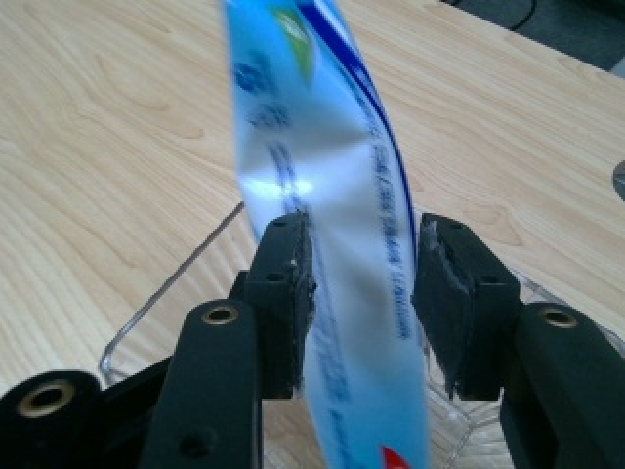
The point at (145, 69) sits 0.342 meters from the camera.
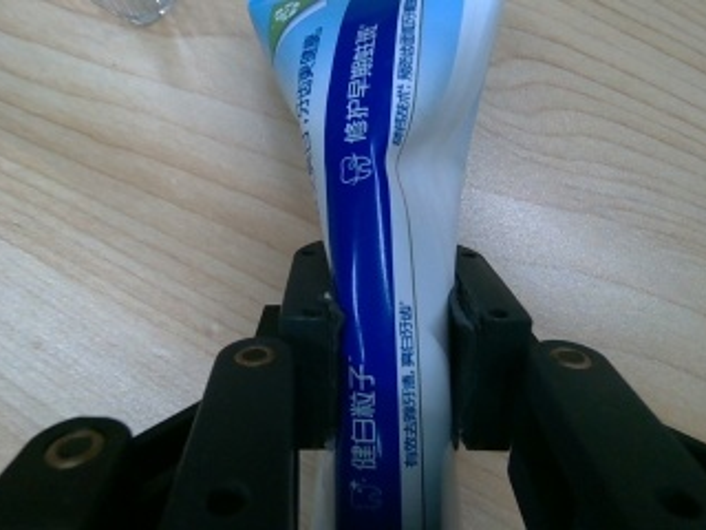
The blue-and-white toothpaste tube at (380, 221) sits 0.077 meters from the camera.
